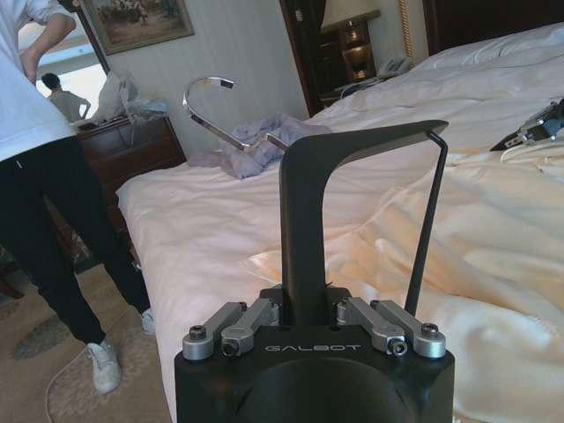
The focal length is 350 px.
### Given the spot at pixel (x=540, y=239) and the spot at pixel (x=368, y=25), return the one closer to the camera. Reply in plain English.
It looks like the spot at pixel (x=540, y=239) is nearer.

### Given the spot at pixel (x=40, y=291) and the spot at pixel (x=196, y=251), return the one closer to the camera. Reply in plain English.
It looks like the spot at pixel (x=196, y=251) is nearer.

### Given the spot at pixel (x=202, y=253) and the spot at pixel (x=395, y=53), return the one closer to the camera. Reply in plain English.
It looks like the spot at pixel (x=202, y=253) is nearer.

